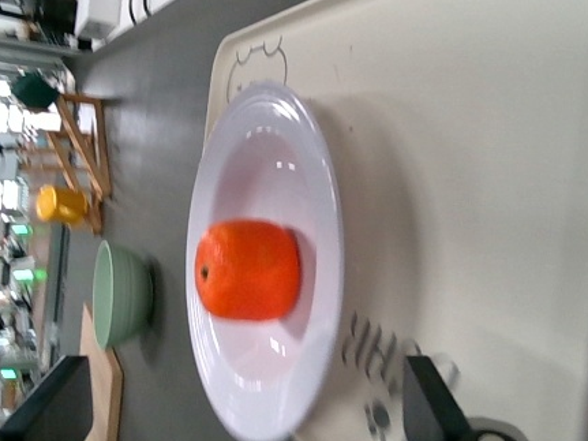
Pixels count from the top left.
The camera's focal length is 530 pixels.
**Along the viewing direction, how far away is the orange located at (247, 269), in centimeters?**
31.3 cm.

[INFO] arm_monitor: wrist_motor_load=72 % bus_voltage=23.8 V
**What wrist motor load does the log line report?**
72 %

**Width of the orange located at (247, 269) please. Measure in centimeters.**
6.7 cm.

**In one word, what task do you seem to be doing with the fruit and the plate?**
Manipulation

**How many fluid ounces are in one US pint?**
16 fluid ounces

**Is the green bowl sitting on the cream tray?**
No, it isn't.

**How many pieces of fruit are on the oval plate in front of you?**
There is one piece of fruit on the plate.

